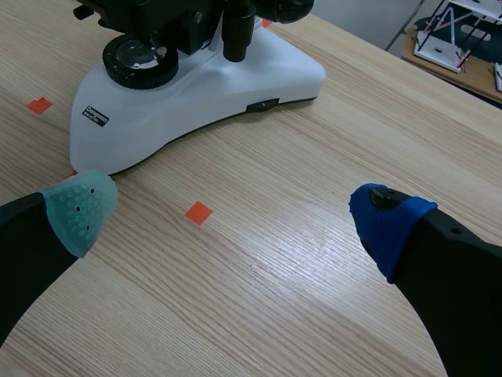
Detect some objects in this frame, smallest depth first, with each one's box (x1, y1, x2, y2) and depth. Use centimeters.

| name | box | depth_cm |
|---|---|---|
| white microscope | [70, 0, 326, 174] | 27.5 |
| orange tape square | [186, 201, 213, 225] | 29.7 |
| orange tape square | [27, 97, 53, 115] | 32.7 |
| white metal stand | [414, 0, 502, 73] | 96.2 |

